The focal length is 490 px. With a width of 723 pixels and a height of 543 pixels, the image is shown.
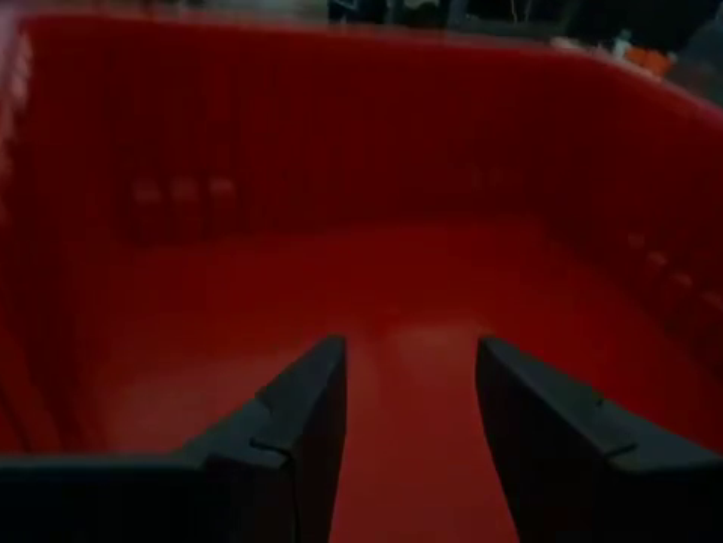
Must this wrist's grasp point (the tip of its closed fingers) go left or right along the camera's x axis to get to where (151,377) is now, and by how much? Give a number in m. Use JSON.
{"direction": "left", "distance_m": 0.104}

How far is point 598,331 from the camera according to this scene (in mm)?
282

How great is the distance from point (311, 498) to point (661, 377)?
0.847ft

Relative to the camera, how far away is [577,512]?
6.5 centimetres

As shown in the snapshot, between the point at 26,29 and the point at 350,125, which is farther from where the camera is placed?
the point at 350,125

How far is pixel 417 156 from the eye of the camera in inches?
12.26

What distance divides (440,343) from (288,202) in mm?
123

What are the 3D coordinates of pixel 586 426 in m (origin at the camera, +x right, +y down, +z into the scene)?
(0.031, 0.021, 0.065)

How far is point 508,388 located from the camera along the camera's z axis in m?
0.09

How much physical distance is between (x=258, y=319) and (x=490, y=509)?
0.450 feet

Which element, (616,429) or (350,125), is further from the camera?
(350,125)

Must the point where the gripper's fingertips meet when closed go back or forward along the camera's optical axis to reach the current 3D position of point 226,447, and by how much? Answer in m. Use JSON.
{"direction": "back", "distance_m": 0.048}

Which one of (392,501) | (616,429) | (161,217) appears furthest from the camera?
(161,217)

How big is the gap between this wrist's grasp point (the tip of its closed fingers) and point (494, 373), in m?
0.02

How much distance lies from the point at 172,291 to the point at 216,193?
6.0 centimetres

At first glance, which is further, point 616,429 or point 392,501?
point 392,501

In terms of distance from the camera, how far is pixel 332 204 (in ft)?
1.01

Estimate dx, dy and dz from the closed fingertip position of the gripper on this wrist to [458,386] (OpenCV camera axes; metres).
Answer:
(0.033, 0.036, 0.126)

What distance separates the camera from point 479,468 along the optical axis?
0.20m

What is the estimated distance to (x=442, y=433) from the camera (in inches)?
8.36

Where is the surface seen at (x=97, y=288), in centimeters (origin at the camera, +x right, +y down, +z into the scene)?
(-12.9, 0.9, 24.2)

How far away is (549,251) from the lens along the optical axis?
34.0cm

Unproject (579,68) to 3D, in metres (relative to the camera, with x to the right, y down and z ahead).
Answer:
(0.146, -0.136, 0.322)

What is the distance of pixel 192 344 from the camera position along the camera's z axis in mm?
229

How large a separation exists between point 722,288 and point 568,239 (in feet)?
0.35

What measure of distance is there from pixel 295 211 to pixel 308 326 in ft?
0.27

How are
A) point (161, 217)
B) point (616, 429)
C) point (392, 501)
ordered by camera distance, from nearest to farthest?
point (616, 429), point (392, 501), point (161, 217)
